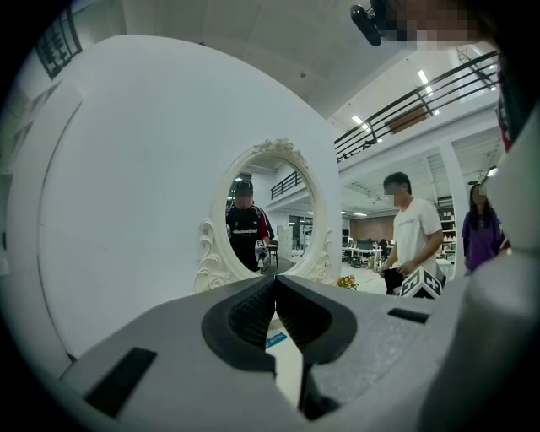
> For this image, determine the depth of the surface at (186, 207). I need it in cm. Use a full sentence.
From the lens, the surface at (186, 207) is about 42.8 cm away.
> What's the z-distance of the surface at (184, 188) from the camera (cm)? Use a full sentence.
The z-distance from the camera to the surface at (184, 188) is 42.9 cm.
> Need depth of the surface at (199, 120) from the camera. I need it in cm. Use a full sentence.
From where the picture was taken, the surface at (199, 120) is about 46.0 cm away.
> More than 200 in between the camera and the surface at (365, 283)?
no
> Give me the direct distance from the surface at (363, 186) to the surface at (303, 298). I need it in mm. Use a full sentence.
The surface at (303, 298) lies at a distance from the surface at (363, 186) of about 4392 mm.
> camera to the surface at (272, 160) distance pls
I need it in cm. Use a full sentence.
The depth of the surface at (272, 160) is 60.4 cm.
